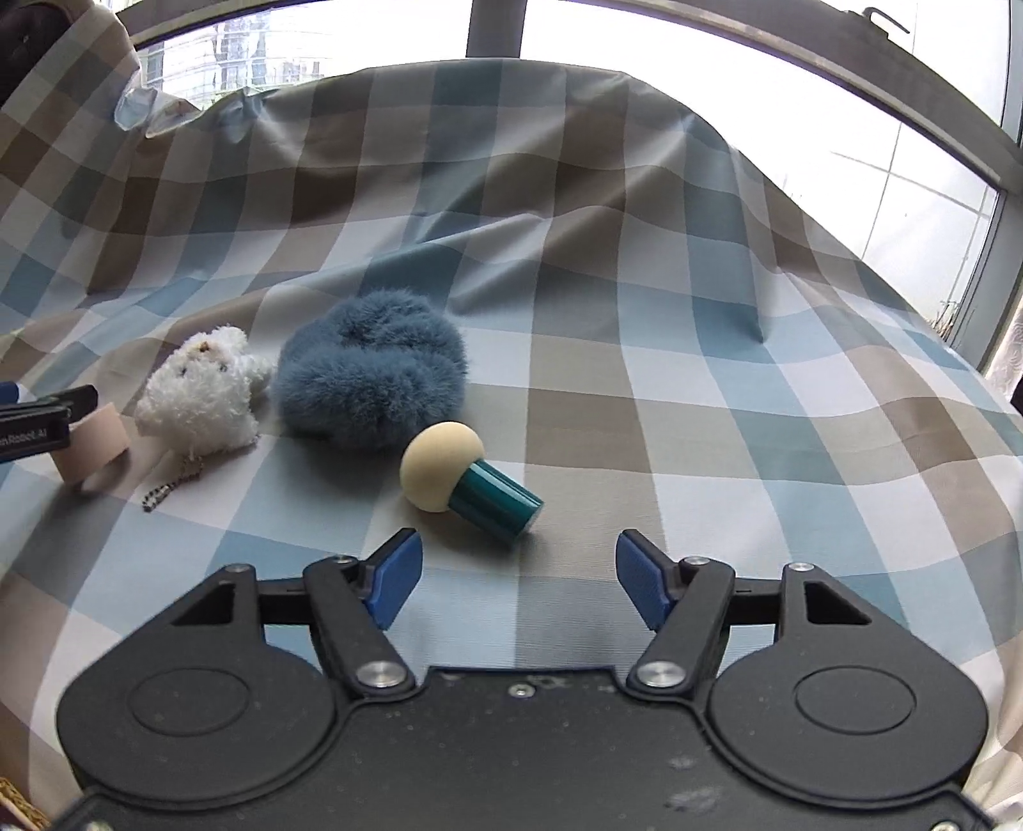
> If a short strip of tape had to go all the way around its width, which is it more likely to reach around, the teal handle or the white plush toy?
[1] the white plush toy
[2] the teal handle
2
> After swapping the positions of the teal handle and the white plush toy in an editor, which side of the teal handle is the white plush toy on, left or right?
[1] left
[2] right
2
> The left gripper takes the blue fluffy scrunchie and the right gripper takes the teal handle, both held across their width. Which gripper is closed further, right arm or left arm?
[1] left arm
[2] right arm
2
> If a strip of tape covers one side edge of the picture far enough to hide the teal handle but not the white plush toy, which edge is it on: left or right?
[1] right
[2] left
1
